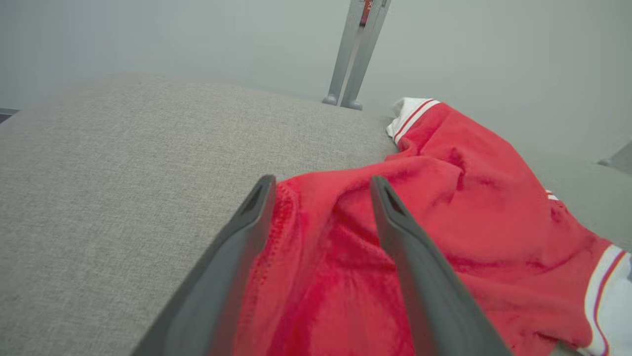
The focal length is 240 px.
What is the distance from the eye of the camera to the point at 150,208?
18.7cm

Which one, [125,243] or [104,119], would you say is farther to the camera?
[104,119]

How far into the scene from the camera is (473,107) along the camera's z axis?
0.67m

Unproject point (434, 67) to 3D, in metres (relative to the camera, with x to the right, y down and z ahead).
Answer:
(0.298, -0.254, 0.596)

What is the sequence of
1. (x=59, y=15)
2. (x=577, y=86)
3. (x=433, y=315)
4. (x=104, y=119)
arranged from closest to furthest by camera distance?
1. (x=433, y=315)
2. (x=104, y=119)
3. (x=59, y=15)
4. (x=577, y=86)

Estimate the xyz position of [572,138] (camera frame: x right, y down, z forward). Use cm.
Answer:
(81.9, -9.7, 72.9)

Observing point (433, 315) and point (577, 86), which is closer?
point (433, 315)

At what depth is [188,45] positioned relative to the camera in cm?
55.3

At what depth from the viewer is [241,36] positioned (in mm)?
544

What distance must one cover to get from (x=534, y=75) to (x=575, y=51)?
9.9 centimetres

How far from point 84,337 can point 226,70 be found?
0.59m

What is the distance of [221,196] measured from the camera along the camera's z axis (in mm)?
206

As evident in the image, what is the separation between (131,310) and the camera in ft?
0.46

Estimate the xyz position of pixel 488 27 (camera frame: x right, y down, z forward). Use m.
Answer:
(0.393, -0.321, 0.528)

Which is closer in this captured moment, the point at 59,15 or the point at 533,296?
the point at 533,296

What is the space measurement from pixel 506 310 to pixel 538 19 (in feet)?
2.19

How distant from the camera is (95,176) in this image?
0.655 ft

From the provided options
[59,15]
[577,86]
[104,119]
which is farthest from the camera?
[577,86]

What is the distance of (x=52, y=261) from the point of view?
0.489 ft

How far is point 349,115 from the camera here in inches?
14.26

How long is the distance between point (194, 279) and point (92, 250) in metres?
0.16

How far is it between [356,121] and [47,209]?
0.33 m

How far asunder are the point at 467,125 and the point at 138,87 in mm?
415
